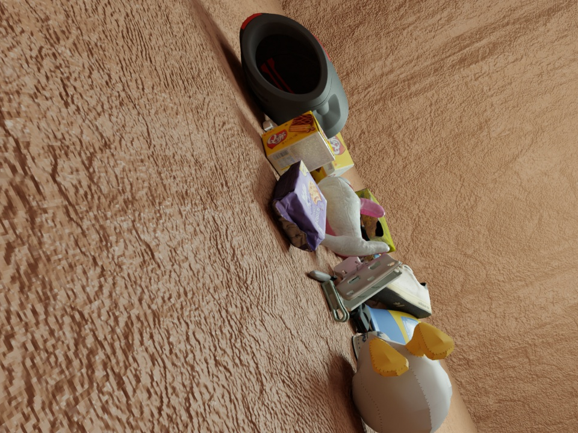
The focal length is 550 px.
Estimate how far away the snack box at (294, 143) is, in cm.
100.6
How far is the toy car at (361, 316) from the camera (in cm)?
108.8
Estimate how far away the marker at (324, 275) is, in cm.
93.7
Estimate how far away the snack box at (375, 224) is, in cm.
125.8
